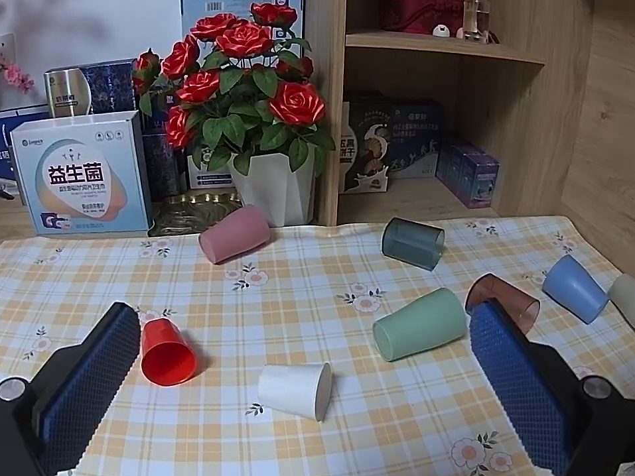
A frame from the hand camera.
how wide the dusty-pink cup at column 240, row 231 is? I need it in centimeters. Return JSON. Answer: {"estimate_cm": 6.5}
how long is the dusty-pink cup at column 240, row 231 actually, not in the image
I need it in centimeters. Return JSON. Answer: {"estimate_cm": 11.5}
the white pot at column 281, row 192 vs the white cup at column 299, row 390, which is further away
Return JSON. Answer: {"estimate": "white pot"}
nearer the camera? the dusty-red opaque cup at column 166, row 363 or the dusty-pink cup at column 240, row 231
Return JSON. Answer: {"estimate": "dusty-red opaque cup"}
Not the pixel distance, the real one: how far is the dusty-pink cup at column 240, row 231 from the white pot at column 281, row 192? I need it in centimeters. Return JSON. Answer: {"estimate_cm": 10.3}
